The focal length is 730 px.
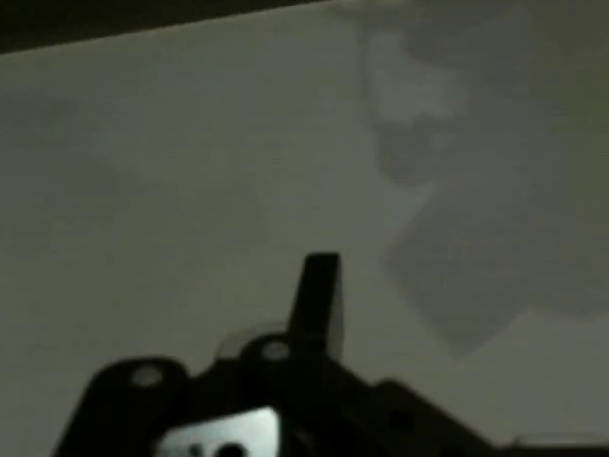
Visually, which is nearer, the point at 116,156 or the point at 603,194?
the point at 603,194

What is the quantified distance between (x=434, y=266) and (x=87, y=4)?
0.910 feet

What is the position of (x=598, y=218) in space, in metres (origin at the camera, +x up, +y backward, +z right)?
(0.006, -0.410, 0.172)

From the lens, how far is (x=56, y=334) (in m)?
0.482

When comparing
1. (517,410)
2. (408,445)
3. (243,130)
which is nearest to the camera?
(408,445)

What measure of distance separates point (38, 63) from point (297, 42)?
0.173 meters

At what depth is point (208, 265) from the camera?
0.462m

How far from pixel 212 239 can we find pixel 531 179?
199mm

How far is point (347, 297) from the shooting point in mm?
440

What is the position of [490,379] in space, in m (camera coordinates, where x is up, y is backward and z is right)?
(-0.087, -0.414, 0.107)

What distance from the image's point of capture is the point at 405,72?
0.444m

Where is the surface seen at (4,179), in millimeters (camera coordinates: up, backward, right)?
(32, -500, -190)

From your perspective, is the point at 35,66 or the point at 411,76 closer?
the point at 411,76

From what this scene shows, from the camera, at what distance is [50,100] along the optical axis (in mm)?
497

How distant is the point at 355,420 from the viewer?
91mm

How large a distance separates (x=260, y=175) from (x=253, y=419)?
352 millimetres

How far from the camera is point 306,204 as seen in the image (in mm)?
451

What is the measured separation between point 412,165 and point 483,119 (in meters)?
0.051

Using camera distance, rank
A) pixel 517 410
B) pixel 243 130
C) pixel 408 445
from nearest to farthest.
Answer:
pixel 408 445
pixel 517 410
pixel 243 130

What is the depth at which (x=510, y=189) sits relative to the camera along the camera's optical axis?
1.388ft

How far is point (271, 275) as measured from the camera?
452 mm

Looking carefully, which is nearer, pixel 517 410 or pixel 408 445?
pixel 408 445

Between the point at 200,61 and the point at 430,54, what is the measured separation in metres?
0.147
